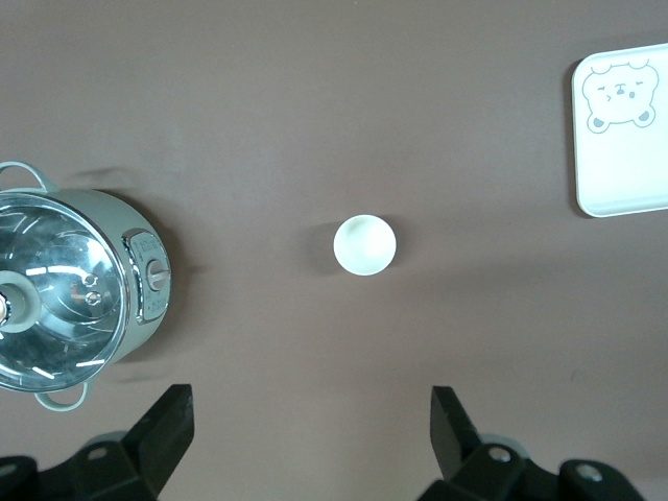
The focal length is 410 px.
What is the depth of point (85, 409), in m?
0.636
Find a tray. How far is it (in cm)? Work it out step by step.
Location: (620, 86)
Edge pixels: (619, 50), (619, 214)
Apparent size = 214 - 50 = 164 px
True size ≈ 22.2 cm
Distance = focal length * true size / apparent size = 410 * 22.2 / 164 = 55.5 cm
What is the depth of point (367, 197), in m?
0.582
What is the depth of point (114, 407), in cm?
63.4
